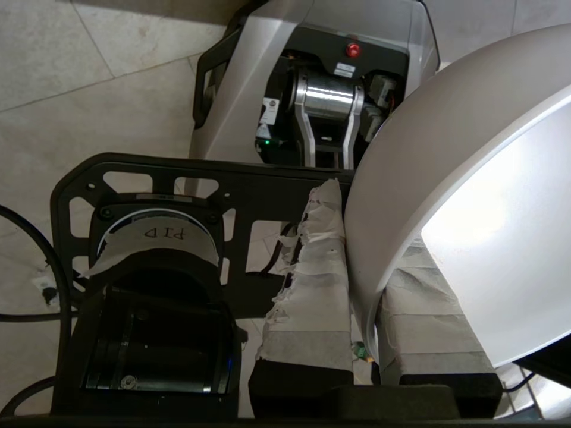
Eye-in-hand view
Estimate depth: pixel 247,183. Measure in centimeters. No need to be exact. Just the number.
34
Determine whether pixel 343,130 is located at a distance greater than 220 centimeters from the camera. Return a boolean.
false
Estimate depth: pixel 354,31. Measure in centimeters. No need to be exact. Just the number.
73
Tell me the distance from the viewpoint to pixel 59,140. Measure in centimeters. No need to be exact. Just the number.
101
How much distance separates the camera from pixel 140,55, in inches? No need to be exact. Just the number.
36
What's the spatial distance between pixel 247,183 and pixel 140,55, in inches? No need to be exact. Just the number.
29
